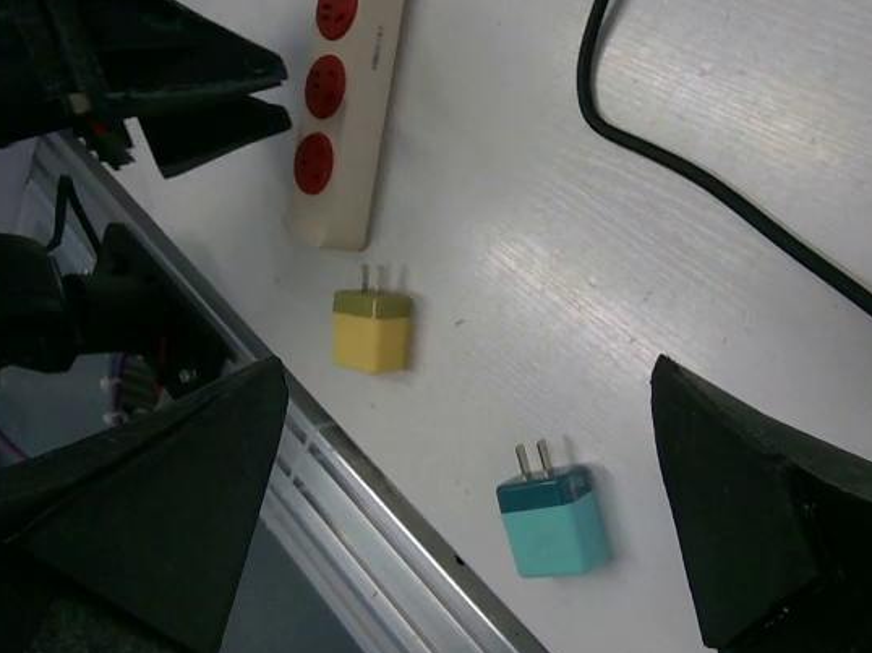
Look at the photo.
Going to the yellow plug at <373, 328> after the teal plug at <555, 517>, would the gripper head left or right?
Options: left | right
left
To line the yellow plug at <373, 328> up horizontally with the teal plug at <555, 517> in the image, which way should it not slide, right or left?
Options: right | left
left
